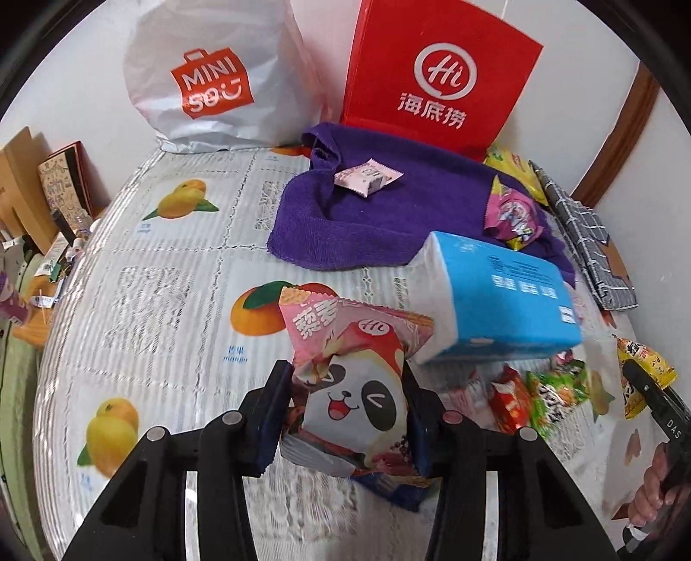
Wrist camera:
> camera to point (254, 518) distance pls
About 11.1 centimetres.
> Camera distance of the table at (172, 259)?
Looks like 19.5 centimetres.
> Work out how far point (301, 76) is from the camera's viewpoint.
Close to 23.0 centimetres.
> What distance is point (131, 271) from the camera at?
Approximately 18.1 centimetres.
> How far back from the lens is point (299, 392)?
Roughly 9.4 centimetres from the viewpoint.
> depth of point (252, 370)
It's roughly 16.4 centimetres from the lens.
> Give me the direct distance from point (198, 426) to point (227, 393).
My estimate is 3.1 centimetres.
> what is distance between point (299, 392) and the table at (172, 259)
I get 17.9 centimetres.
